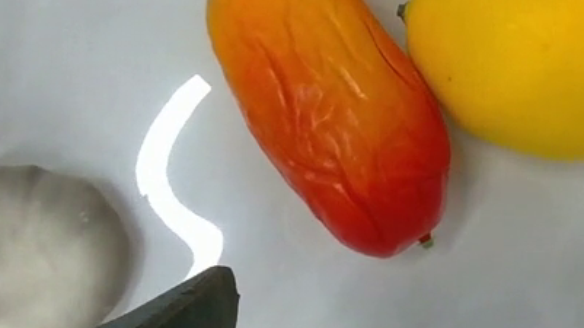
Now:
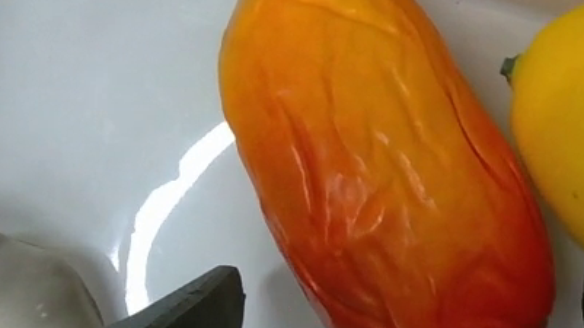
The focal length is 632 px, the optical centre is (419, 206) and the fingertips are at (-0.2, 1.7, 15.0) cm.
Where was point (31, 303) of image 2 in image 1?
[75, 212]
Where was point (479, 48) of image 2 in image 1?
out of view
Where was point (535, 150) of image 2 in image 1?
[423, 58]
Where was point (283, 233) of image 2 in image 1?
[264, 129]
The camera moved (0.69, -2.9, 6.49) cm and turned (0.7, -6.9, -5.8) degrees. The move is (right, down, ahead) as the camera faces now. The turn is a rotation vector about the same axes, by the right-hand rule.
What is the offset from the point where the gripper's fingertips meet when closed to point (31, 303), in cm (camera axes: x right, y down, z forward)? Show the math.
In image 1: (75, 212)
Lens distortion: small
Without the rotation = (75, 212) rotated by (-0.7, 6.9, 5.8) degrees = (169, 190)
Parallax in x = 169 - 31 = 138 px
Pixels from centre = 169 - 419 = -250 px
Depth = (focal length × move right - pixels from centre × move ahead) / parallax = (632 × 0.69 - (-250) × 6.49) / 138 = (436.08 - (-1622.5)) / 138 = 2058.58 / 138 = 14.9 cm
Right of the camera = (x - centre x) × depth / focal length = (31 - 419) × 14.9 / 632 = -9.1 cm
Down from the camera = (y - centre y) × depth / focal length = (303 - 206) × 14.9 / 632 = 2.3 cm
Offset = (right, down, depth) - fingertips = (-9.1, 2.3, 14.9) - (-0.2, 1.7, 15.0) = (-8.9, 0.6, -0.1) cm
Would closing now pinch that exact spot? no
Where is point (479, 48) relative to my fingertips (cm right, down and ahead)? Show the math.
In image 1: out of view, so can't triangulate
Depth by eye ≈ 16.4 cm
Right of the camera = (x - centre x) × depth / focal length = (479 - 419) × 16.4 / 632 = 1.6 cm
Down from the camera = (y - centre y) × depth / focal length = (48 - 206) × 16.4 / 632 = -4.1 cm
Offset = (right, down, depth) - fingertips = (1.6, -4.1, 16.4) - (-0.2, 1.7, 15.0) = (1.8, -5.8, 1.4) cm
Would closing now pinch that exact spot? no
